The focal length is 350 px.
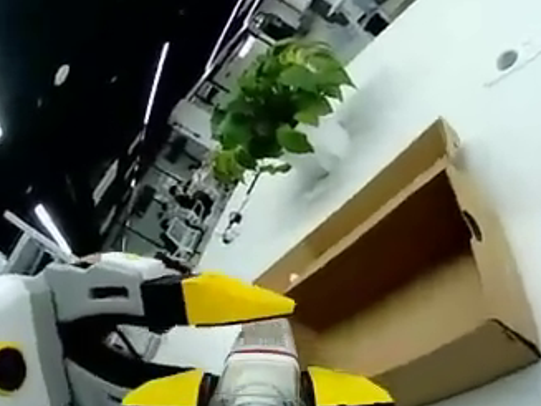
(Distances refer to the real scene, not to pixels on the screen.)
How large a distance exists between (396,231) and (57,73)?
3.836 m

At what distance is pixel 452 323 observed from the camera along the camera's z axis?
10.80 inches

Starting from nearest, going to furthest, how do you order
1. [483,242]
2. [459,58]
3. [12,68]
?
[483,242] → [459,58] → [12,68]

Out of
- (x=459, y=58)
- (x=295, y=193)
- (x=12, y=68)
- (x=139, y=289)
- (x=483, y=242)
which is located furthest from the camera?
(x=12, y=68)

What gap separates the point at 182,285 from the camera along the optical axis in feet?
0.464

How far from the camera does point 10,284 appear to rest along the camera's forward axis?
13.3cm

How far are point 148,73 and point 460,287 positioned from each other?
18.784 ft

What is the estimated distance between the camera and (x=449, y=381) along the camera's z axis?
0.210 metres

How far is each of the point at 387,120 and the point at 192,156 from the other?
213.51 inches

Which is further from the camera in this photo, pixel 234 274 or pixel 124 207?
pixel 124 207

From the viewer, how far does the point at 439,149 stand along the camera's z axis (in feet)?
1.329

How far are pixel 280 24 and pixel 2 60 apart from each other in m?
4.506

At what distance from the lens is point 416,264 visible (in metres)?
0.356

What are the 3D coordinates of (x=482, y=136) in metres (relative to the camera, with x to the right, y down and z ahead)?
(0.260, -0.084, 0.367)

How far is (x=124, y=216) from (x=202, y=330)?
5.203m

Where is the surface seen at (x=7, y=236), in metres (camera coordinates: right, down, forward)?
(-3.001, 0.344, 3.149)

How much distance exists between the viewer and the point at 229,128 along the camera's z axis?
673mm

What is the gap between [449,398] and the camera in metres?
0.231

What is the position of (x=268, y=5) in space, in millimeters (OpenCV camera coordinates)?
(-1, -3391, 5320)

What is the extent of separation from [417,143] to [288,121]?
0.311 metres

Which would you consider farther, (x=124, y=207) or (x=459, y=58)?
(x=124, y=207)

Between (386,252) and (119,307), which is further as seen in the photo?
(386,252)

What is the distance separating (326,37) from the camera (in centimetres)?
477.0
